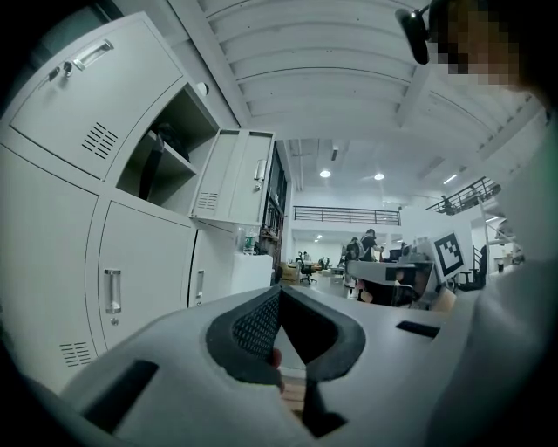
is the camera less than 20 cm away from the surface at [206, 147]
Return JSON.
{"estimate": false}
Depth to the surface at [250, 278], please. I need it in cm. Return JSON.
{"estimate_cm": 81.3}
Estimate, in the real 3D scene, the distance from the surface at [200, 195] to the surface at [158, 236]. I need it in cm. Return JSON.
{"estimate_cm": 20.5}
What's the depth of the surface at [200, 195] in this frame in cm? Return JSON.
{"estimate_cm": 43.5}
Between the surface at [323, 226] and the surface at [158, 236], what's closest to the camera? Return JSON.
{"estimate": "surface at [158, 236]"}
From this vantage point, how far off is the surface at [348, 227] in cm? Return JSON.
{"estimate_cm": 602.4}
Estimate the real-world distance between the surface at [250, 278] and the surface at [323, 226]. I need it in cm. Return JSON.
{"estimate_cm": 581.4}
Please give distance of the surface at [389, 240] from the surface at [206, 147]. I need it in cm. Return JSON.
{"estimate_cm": 778.0}
